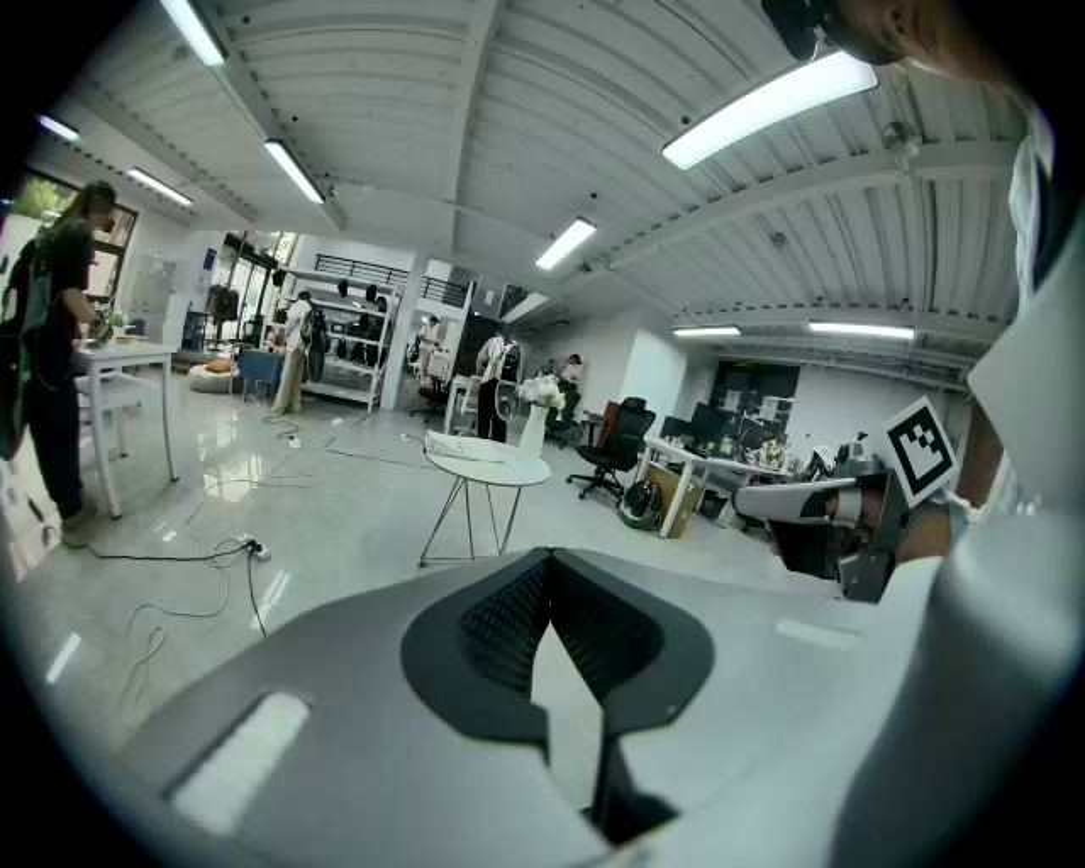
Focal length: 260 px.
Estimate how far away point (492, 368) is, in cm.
274.8
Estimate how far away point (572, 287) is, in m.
3.860
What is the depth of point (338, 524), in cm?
110.8
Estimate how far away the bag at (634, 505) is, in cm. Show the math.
Actual size ≈ 38.4 cm
Edges: (617, 505), (662, 505)
Apparent size = 662 − 617 = 45 px
Depth = focal length × actual size ÷ apparent size = 260 × 38.4 ÷ 45 = 221.9 cm
